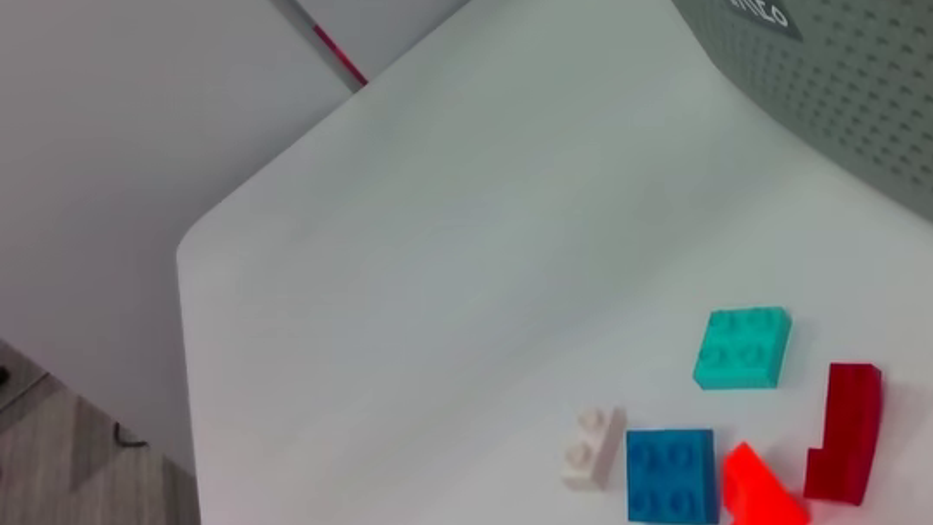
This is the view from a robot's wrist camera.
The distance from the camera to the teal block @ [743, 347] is 39 cm.
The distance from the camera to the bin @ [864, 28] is 31 cm.
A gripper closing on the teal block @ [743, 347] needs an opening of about 3 cm.
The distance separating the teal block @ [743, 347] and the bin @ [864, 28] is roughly 14 cm.
